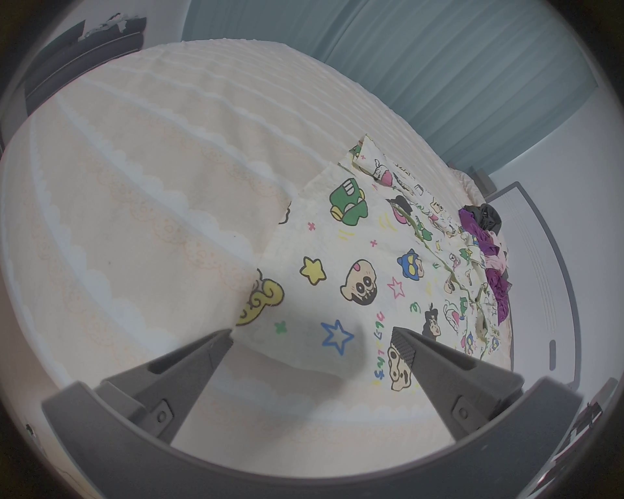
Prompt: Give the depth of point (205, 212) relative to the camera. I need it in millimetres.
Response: I'd estimate 110mm.

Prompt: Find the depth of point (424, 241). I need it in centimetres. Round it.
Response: 23cm.

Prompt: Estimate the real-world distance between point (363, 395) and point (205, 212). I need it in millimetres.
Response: Approximately 184mm.

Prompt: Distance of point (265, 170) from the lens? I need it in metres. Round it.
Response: The depth is 0.15m.

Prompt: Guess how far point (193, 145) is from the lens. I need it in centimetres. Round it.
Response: 12cm, roughly.

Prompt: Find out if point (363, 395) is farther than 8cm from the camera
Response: yes

